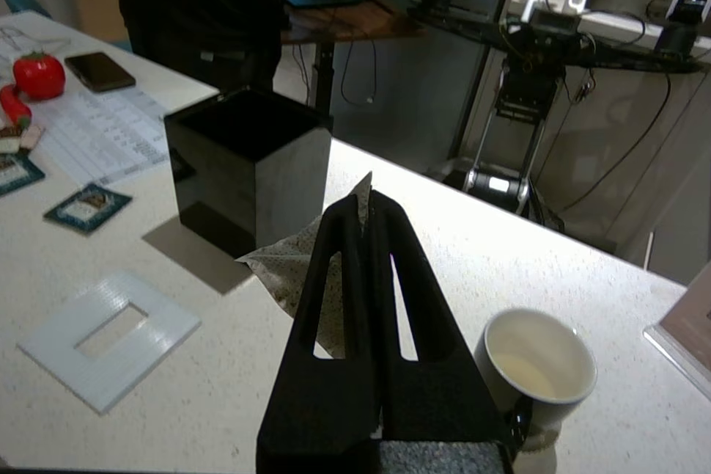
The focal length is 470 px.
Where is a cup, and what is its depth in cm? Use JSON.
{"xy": [539, 365], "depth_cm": 40.4}
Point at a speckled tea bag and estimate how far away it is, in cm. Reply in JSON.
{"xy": [286, 270], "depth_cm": 13.2}
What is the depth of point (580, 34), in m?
1.085
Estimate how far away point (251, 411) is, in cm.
43.2
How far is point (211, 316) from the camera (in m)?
0.507
